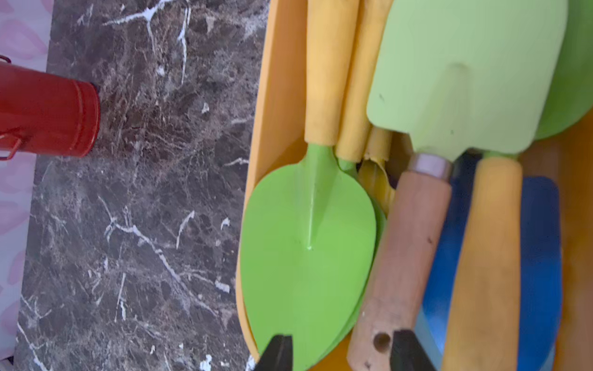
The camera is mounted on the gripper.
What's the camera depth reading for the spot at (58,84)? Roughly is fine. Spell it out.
Sixteen inches.
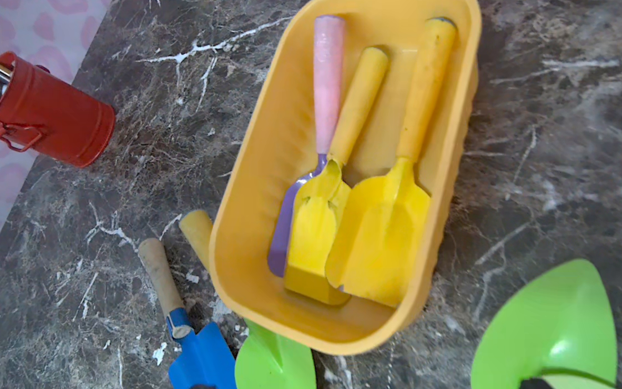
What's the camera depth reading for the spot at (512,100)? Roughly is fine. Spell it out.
Ten inches.
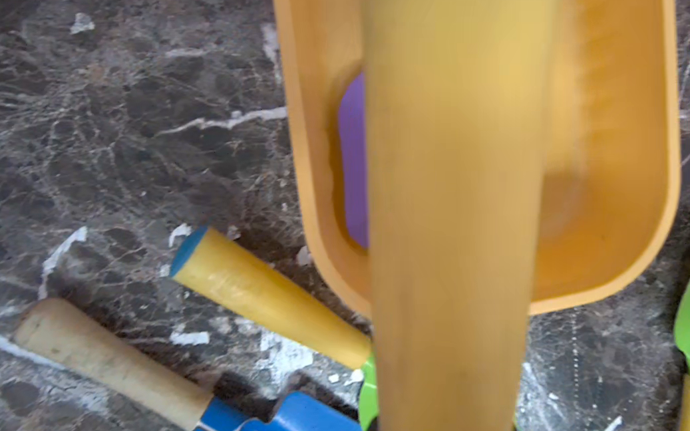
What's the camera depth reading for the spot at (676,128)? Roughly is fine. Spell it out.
Seven inches.
